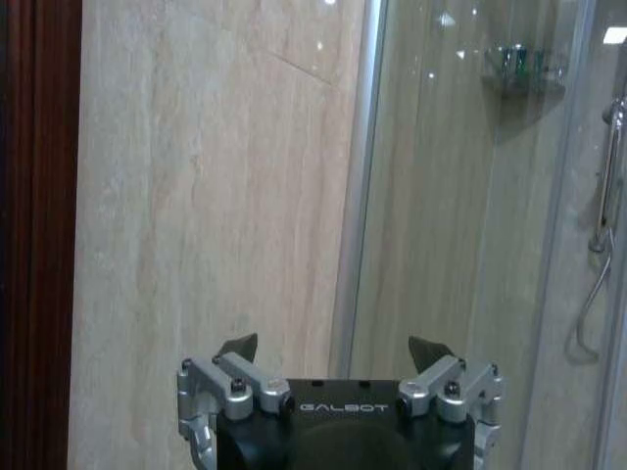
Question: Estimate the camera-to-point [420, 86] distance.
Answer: The depth is 62.5 cm.

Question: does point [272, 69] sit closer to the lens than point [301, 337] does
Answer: Yes.

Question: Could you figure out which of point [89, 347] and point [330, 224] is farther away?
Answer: Point [330, 224], it's more distant.

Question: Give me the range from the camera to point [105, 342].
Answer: The camera is 42.4 cm from point [105, 342].

